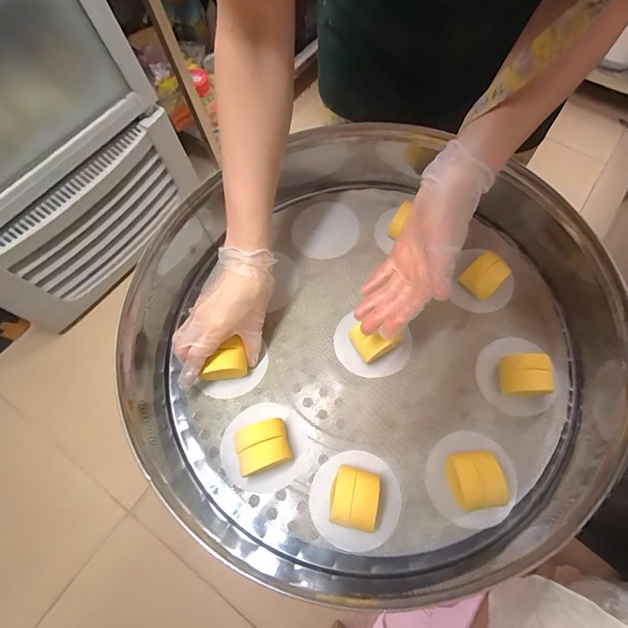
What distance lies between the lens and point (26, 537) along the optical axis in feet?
3.114

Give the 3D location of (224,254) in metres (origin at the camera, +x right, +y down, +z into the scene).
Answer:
(-0.096, -0.065, 0.414)

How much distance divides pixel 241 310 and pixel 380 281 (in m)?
0.155

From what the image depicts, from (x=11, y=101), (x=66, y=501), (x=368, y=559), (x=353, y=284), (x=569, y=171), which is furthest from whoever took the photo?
(x=569, y=171)

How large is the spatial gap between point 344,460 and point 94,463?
0.901 meters

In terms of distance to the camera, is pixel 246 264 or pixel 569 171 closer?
pixel 246 264

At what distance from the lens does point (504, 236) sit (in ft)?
1.639

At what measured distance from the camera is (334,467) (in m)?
0.392

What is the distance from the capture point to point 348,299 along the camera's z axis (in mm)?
472

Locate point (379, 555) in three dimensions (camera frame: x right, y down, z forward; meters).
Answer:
(0.069, 0.247, 0.351)

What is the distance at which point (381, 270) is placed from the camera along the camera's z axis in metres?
0.385

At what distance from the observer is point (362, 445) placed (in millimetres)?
399

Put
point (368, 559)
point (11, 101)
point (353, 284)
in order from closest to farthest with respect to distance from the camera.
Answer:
1. point (368, 559)
2. point (353, 284)
3. point (11, 101)

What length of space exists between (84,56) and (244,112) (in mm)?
821

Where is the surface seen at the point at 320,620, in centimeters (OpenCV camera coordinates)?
(2.0, 65.5, 74.4)

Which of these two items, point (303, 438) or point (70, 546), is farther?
point (70, 546)

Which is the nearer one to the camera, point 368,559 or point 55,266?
point 368,559

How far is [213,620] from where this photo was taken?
796 millimetres

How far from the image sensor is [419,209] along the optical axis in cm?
33.6

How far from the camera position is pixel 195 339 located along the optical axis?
398 mm

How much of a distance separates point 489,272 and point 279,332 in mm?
278

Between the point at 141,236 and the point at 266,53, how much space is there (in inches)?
38.10

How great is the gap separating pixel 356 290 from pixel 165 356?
25.5cm
